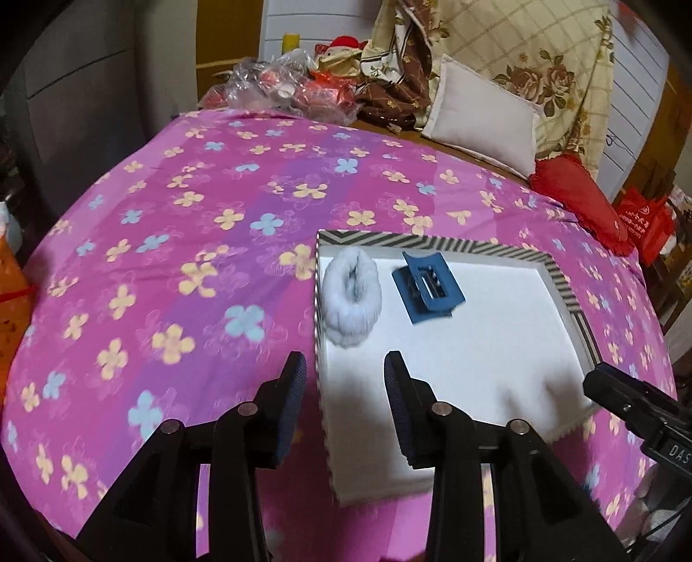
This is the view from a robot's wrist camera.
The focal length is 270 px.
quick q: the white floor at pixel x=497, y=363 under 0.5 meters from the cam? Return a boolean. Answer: true
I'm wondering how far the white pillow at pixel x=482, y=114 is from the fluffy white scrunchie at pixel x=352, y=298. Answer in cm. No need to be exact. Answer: 82
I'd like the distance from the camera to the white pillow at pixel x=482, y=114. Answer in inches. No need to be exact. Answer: 25
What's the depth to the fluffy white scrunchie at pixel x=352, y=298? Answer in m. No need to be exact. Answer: 0.19
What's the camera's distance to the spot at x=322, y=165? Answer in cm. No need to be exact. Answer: 40
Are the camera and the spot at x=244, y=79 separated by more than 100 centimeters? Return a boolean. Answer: false
